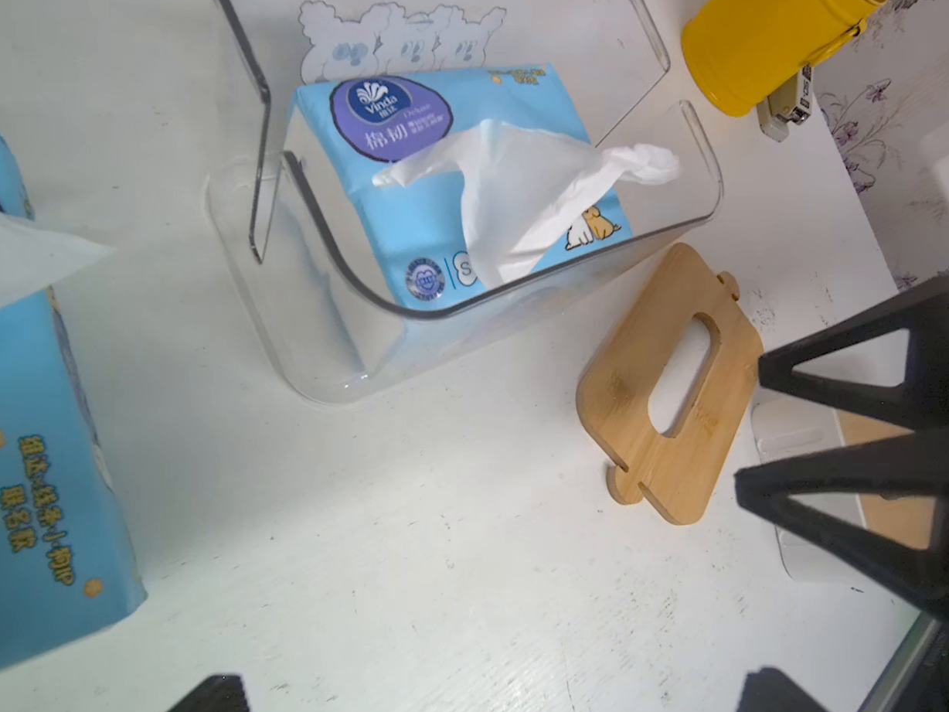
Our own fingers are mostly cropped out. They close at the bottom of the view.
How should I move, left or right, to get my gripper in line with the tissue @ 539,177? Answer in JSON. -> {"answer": "right"}
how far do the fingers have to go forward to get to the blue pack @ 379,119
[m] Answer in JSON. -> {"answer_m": 0.159}
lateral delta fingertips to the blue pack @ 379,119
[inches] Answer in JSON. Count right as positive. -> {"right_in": -1.7}
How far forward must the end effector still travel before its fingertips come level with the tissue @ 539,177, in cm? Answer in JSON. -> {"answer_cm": 14.3}
